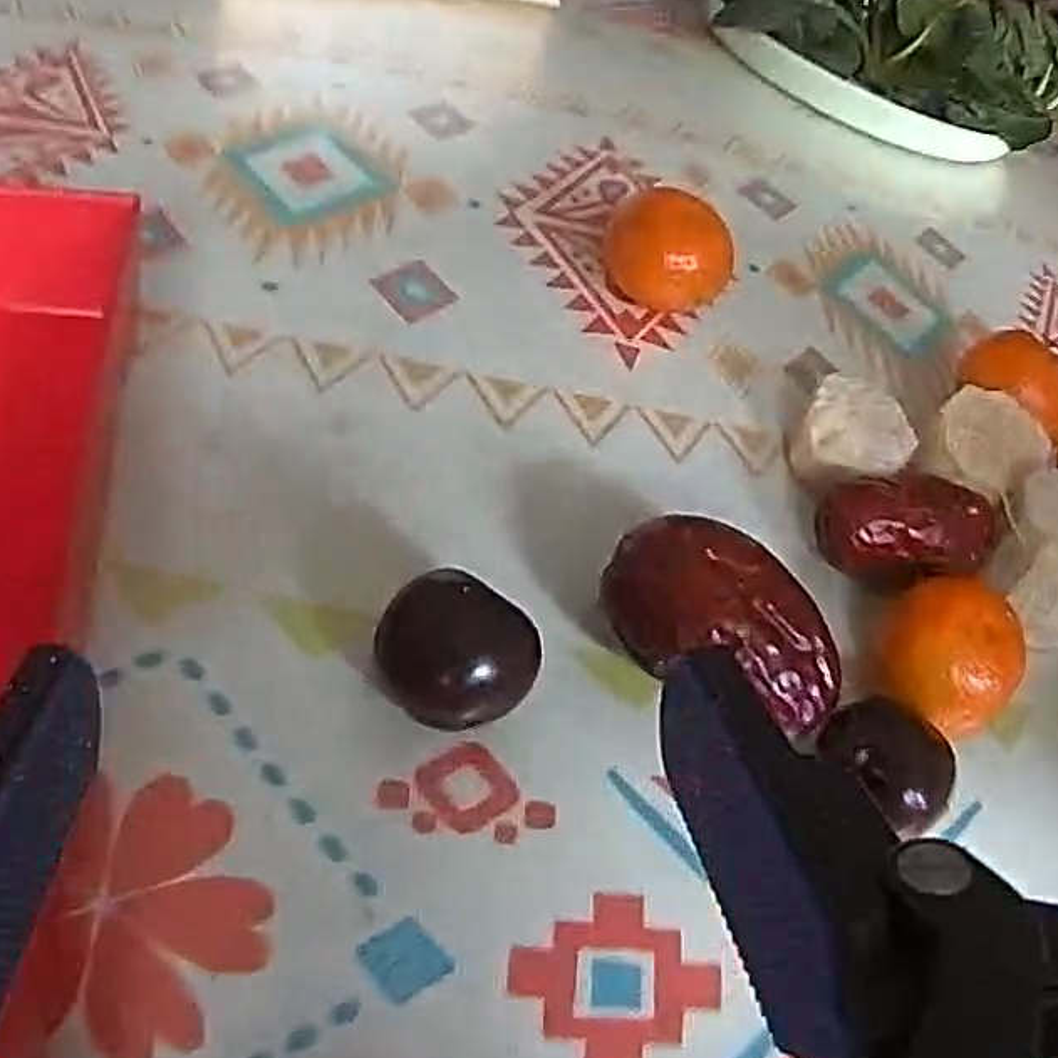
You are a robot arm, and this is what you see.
If the arm picks up objects in order from the right of the image to the left, which does it grab first, the dark chestnut at (455, 654) or the red date at (902, 527)?
Answer: the red date
To push the dark chestnut at (455, 654) toward the big date at (688, 579), should I put my hand on the right or left side of the dark chestnut at (455, 654), as seen from the camera?
Answer: left
Sweeping a sheet leftward across the whole view, which ends up covered last: the big date at (688, 579) or the red date at (902, 527)?
Answer: the big date
